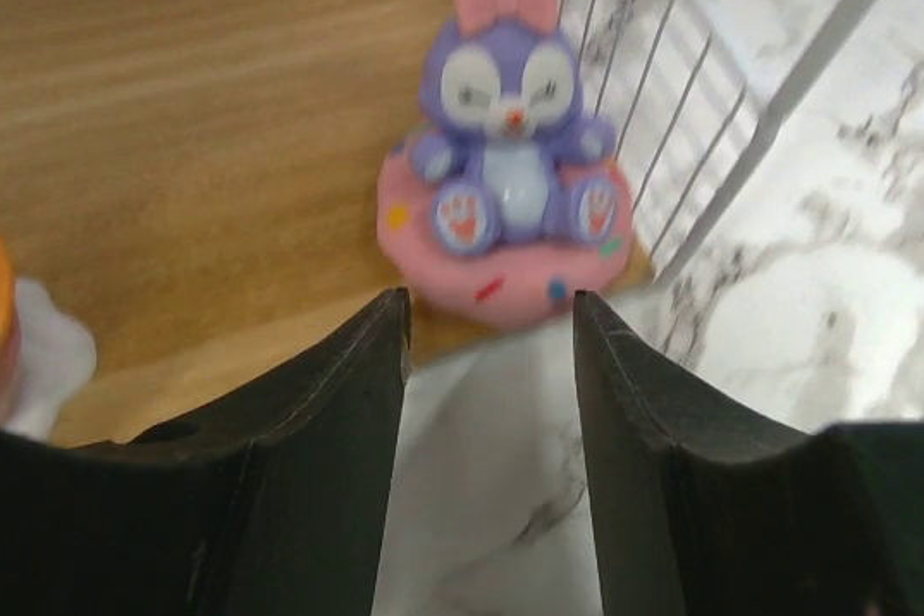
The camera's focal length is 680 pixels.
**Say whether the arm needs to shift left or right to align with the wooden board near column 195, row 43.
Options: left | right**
left

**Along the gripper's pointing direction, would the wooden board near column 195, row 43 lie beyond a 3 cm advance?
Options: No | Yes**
Yes

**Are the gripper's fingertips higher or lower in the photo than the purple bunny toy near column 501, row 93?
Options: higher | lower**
lower

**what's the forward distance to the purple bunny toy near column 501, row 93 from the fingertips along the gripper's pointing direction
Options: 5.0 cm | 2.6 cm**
2.6 cm

